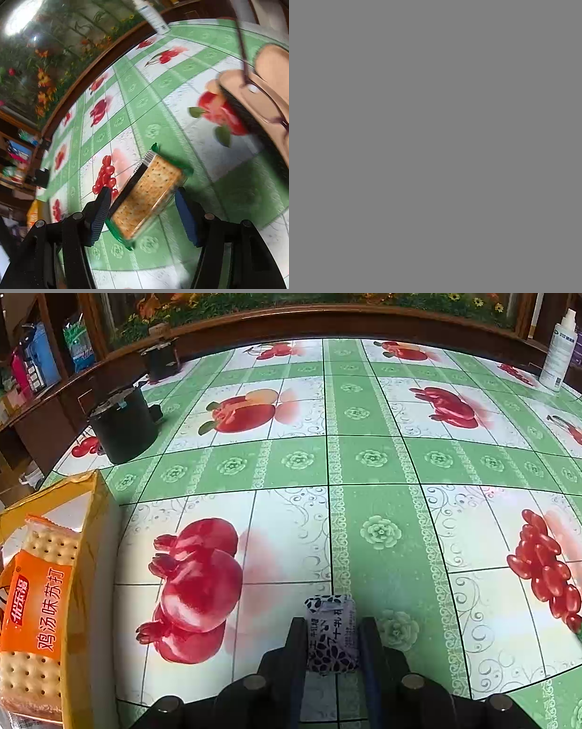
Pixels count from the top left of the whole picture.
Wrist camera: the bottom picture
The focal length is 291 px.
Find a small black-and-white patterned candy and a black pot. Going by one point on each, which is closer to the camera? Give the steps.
Small black-and-white patterned candy: at (330, 634), depth ≈ 11.9 cm
Black pot: at (124, 427), depth ≈ 18.9 cm
Depths: 11.9 < 18.9
Answer: small black-and-white patterned candy
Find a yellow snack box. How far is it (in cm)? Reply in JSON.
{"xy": [95, 564], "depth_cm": 11.9}
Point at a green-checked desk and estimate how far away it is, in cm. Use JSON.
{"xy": [383, 460], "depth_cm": 20.0}
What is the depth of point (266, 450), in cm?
20.7
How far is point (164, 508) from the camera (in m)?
0.175
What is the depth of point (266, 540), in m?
0.160
